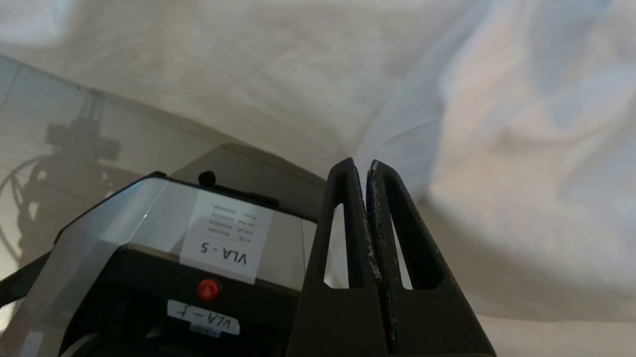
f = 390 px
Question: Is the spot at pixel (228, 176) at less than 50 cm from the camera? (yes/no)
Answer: no

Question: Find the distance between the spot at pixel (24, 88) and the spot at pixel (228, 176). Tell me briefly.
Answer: Looks like 45.7 cm.

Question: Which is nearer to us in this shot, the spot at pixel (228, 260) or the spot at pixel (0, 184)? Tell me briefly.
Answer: The spot at pixel (228, 260), I think.

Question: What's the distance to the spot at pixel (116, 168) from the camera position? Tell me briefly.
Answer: Around 81.2 cm.

